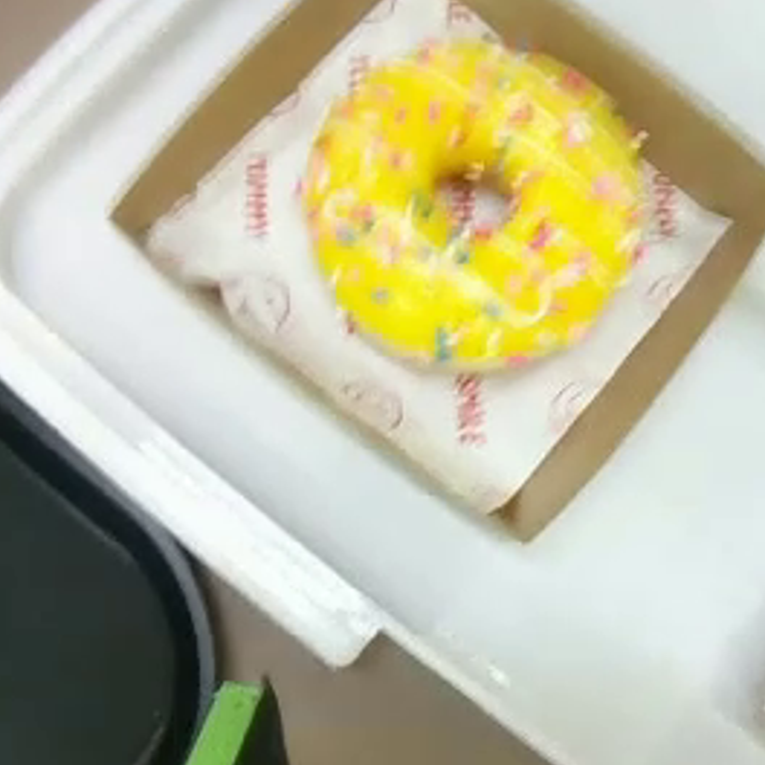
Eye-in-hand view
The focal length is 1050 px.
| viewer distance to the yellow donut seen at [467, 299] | 26 cm |
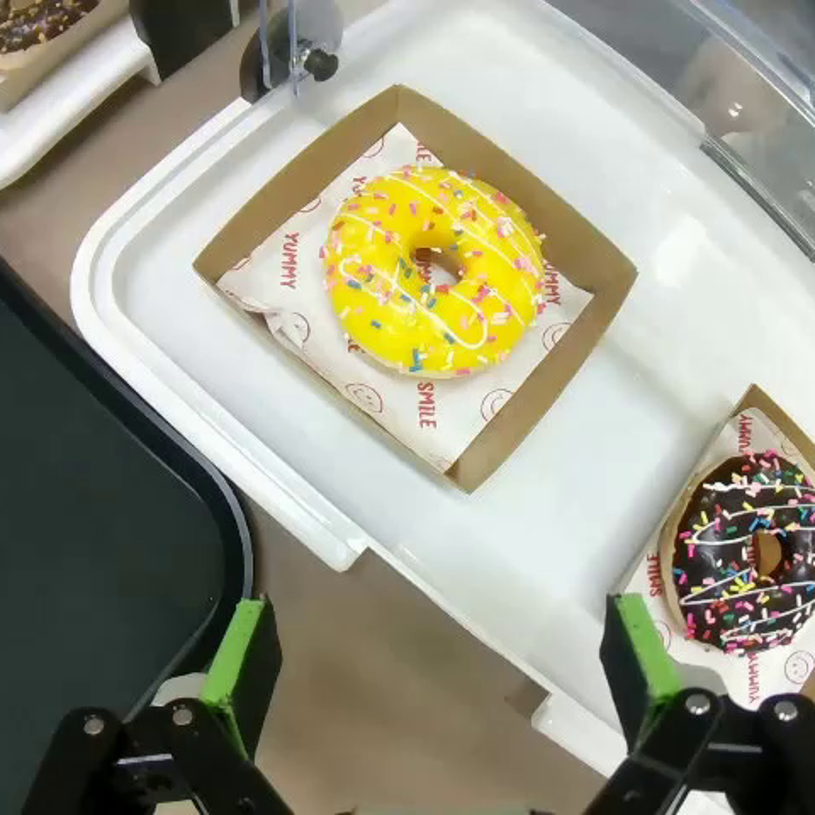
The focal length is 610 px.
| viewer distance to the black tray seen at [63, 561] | 23 cm |
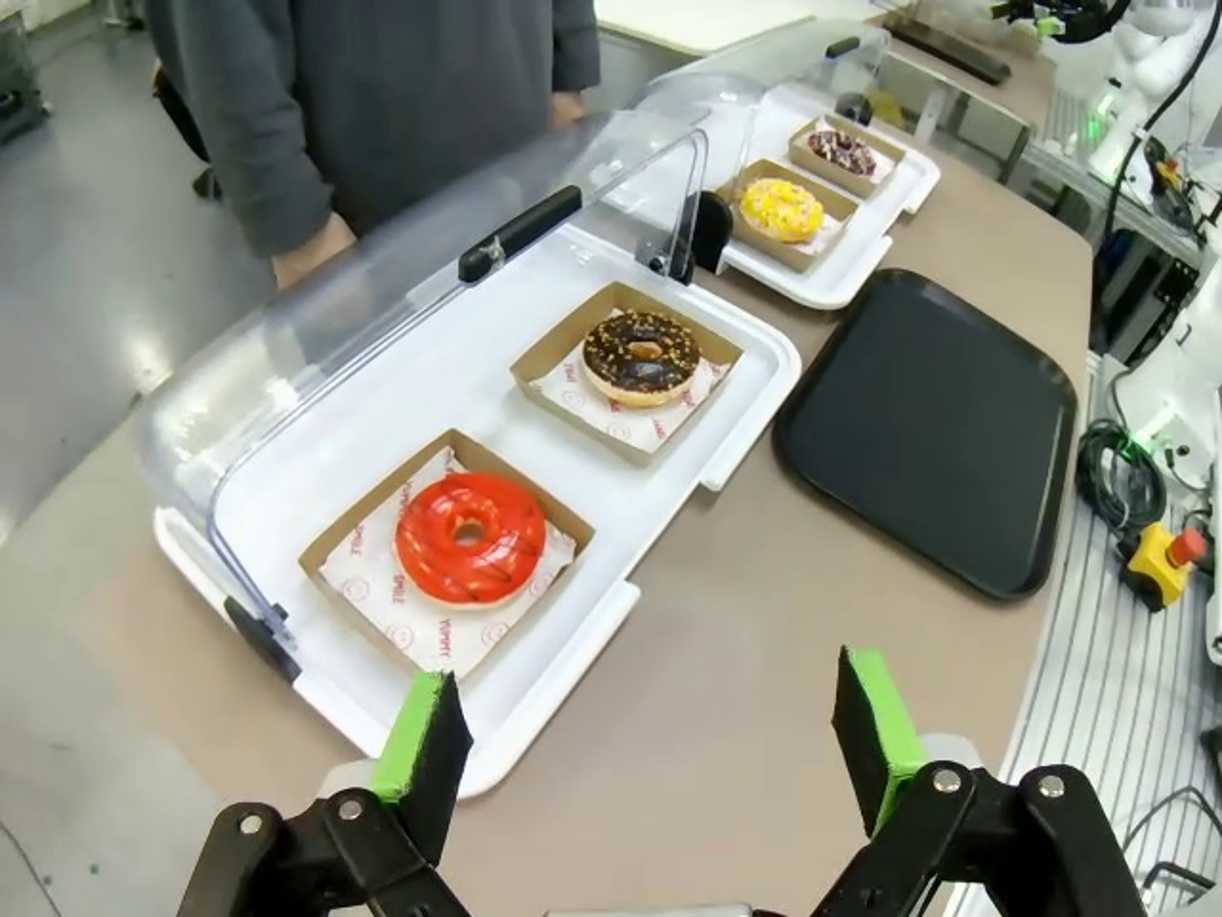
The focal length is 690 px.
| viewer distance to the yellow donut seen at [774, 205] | 69 cm |
